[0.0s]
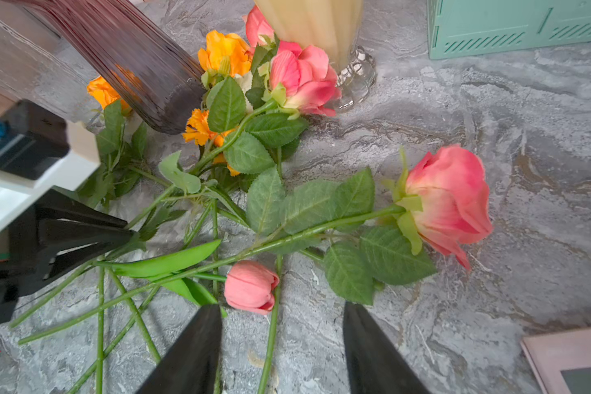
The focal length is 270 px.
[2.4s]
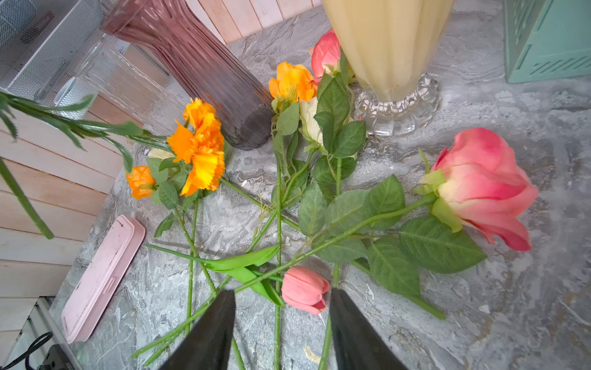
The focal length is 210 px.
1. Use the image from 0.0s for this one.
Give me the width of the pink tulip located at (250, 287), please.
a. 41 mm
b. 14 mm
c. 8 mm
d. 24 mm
a.
